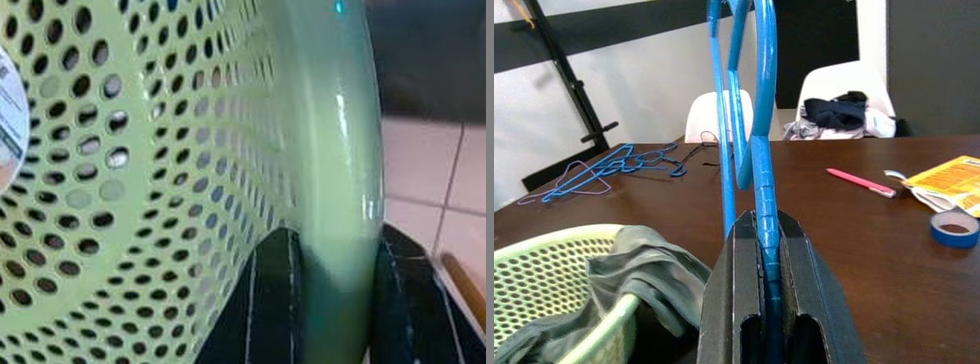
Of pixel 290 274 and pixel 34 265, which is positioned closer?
pixel 290 274

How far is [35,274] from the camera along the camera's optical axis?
0.207 meters

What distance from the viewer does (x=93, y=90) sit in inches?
7.75

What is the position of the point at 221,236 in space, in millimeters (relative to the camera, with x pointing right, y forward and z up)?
(-6, 174, -15)

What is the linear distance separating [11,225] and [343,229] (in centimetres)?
14.8

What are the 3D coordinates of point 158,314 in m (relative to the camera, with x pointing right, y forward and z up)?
(-0.025, 0.191, -0.040)

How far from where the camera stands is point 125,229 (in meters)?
0.199

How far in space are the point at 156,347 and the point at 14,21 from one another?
11.1 cm

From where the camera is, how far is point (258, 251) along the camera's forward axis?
0.090 metres

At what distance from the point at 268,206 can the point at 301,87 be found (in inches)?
2.12

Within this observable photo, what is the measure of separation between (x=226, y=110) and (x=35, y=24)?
0.075 metres

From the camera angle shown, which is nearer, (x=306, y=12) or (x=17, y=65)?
(x=306, y=12)

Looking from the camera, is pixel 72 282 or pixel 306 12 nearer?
pixel 306 12

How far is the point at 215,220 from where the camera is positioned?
0.178 m

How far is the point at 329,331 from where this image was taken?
0.093m

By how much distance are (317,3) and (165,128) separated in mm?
109

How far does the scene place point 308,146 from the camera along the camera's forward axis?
3.55 inches

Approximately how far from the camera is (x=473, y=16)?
270 millimetres

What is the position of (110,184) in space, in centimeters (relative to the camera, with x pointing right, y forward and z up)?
(-4.2, 20.0, -0.1)

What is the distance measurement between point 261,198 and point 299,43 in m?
0.066

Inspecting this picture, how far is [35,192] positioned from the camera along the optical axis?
20.5 cm
